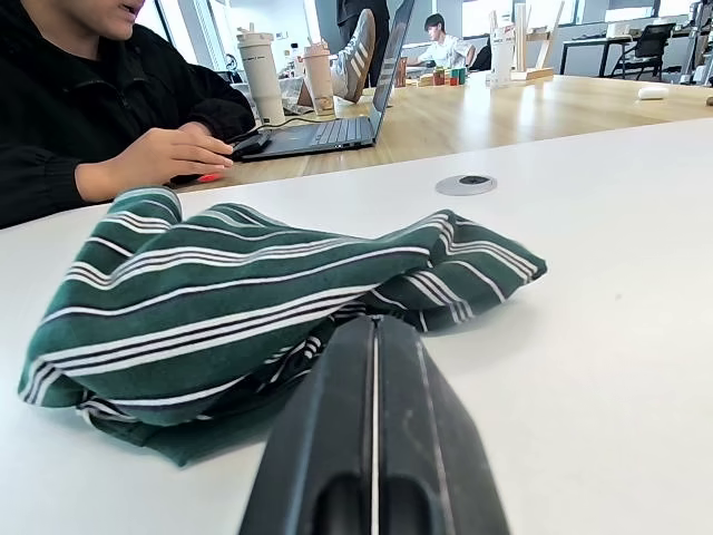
- What depth does the camera see the surface at 194,171 at?
(A) 8.1 inches (B) 19.4 inches (C) 5.3 inches (D) 12.6 inches
- (B) 19.4 inches
- How far away from the viewer does the surface at 256,40 sit?
(A) 62.2 inches (B) 29.4 inches (C) 13.9 inches (D) 131.8 inches
- (B) 29.4 inches
- Of the surface at 179,256 and the surface at 123,48, which is a longer way from the camera?
(A) the surface at 179,256 (B) the surface at 123,48
- (B) the surface at 123,48
- Does the surface at 76,181 lie beyond 32 inches of the camera?
(A) No (B) Yes
- (A) No
- For this image, is the surface at 117,447 less than 11 inches away from the camera?
(A) Yes (B) No
- (A) Yes
- How far away does the surface at 540,367 sit from the point where this was shot?
(A) 3.2 inches (B) 6.0 inches
- (B) 6.0 inches
- how far apart the surface at 117,447 and the surface at 123,48
(A) 42.3 inches (B) 27.9 inches (C) 18.4 inches (D) 64.2 inches
- (B) 27.9 inches
